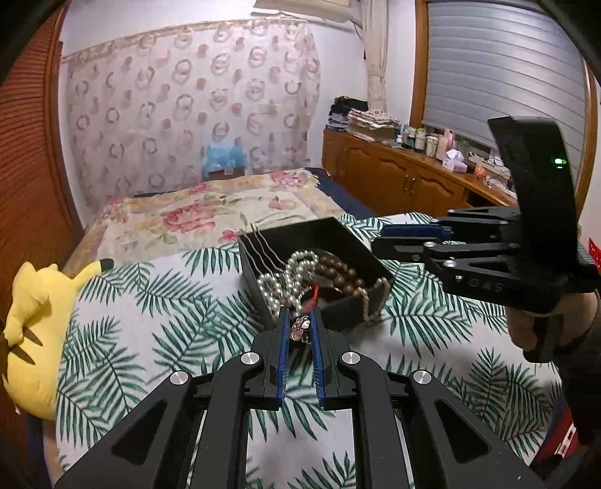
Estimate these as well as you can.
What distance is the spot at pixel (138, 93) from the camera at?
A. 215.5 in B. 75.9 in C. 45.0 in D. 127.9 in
C
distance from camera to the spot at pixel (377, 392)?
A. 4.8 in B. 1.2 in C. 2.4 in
C
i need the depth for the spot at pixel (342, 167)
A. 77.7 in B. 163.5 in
A
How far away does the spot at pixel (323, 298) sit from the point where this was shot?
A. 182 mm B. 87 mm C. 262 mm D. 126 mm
C
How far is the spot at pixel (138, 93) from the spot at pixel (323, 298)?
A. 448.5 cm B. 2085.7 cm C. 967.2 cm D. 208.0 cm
D
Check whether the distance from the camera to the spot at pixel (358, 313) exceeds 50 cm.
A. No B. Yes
A
